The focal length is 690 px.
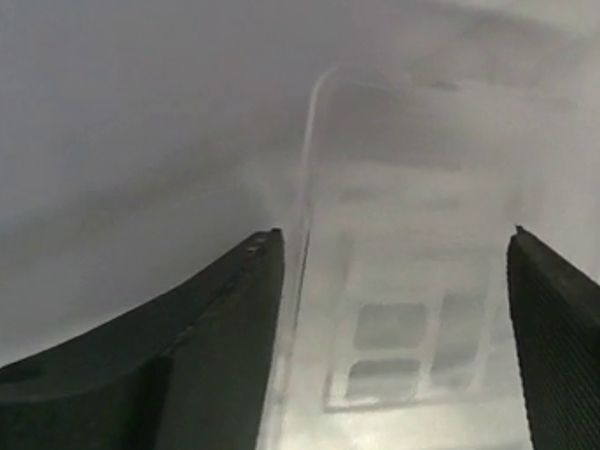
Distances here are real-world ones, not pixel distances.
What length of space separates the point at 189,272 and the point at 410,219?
5.2cm

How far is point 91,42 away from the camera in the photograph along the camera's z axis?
0.128m

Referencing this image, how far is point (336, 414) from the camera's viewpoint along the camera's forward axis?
17.1 cm

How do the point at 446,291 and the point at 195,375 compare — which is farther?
the point at 446,291

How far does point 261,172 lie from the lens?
0.480 ft

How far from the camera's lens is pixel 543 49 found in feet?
0.536

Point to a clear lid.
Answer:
(446, 189)

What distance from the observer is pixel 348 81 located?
14.7 cm

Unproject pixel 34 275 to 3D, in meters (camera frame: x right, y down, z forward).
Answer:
(-0.049, 0.009, 0.137)

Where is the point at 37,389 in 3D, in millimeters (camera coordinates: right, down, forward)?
(-25, 16, 72)

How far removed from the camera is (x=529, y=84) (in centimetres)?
16.5

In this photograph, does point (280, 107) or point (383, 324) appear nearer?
point (280, 107)

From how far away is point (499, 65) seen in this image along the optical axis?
0.524 ft

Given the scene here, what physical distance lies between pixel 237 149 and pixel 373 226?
0.124ft

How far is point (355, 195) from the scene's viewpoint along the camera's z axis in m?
0.155

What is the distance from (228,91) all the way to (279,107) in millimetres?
11
